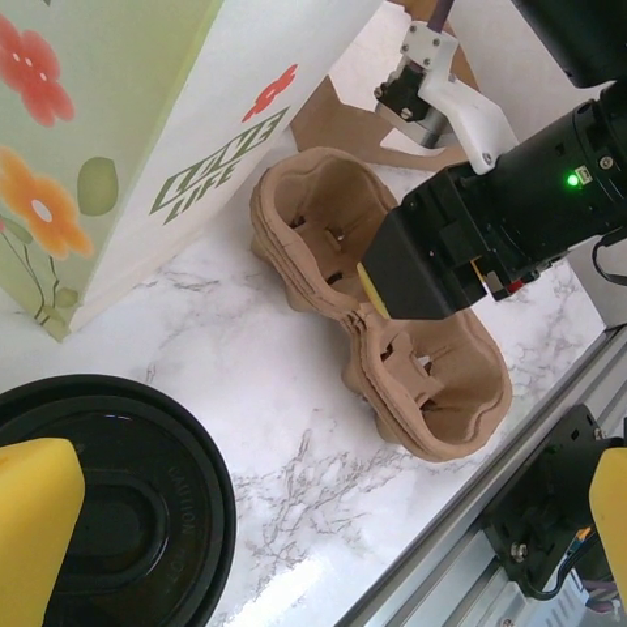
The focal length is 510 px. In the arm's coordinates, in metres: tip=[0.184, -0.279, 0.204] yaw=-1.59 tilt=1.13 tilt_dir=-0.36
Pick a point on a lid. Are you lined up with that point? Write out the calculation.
Lid: at (149, 551)
Going straight down, the gripper lands at: (195, 510)
Gap right in the image ≈ -0.012 m
Gap up in the image ≈ -0.012 m
Image right, in the arm's axes = (cos(yaw), sin(yaw)) = (cos(-1.59), sin(-1.59)) = (-0.019, -1.000)
Image up, in the arm's axes = (-sin(yaw), cos(yaw)) = (1.000, -0.019)
Move = gap right × image right + gap up × image up = -0.012 × (-0.019, -1.000) + (-0.012) × (1.000, -0.019) = (-0.012, 0.012) m
Target = tip + move = (0.184, -0.279) + (-0.012, 0.012) = (0.172, -0.267) m
Distance to move = √((-0.012)² + 0.012²) = 0.017 m
Lined up (within 0.02 m)? 0.017 < 0.02, so yes
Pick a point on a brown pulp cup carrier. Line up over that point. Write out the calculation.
Brown pulp cup carrier: at (434, 382)
Going straight down, the gripper lands at: (195, 510)
Gap right in the image ≈ 0.199 m
Gap up in the image ≈ 0.113 m
Image right, in the arm's axes = (cos(yaw), sin(yaw)) = (cos(-1.59), sin(-1.59)) = (-0.019, -1.000)
Image up, in the arm's axes = (-sin(yaw), cos(yaw)) = (1.000, -0.019)
Move = gap right × image right + gap up × image up = 0.199 × (-0.019, -1.000) + 0.113 × (1.000, -0.019) = (0.109, -0.201) m
Target = tip + move = (0.184, -0.279) + (0.109, -0.201) = (0.293, -0.480) m
Distance to move = √(0.109² + (-0.201)²) = 0.229 m
Lined up already (within 0.02 m)? 0.229 ≥ 0.02, so no
